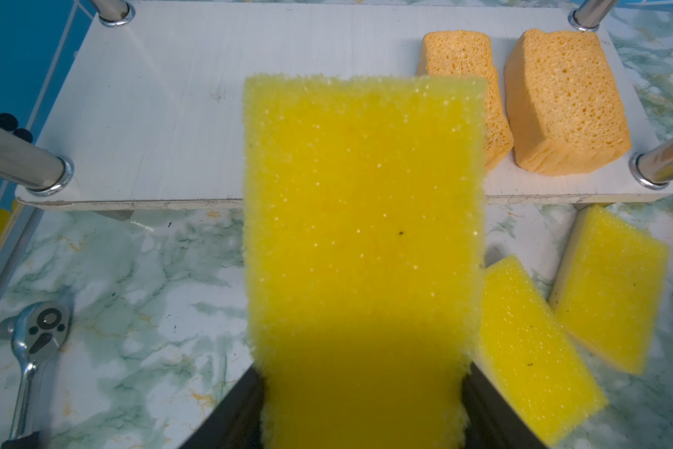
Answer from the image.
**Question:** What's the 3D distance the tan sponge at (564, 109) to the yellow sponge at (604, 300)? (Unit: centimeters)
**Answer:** Best guess: 15.3 cm.

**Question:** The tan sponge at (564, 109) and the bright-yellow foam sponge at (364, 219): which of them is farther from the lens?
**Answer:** the tan sponge

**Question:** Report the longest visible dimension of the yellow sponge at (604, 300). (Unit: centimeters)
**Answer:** It measures roughly 11.5 cm.

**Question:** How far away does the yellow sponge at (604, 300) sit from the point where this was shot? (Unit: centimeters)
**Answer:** I'd say 22.2 cm.

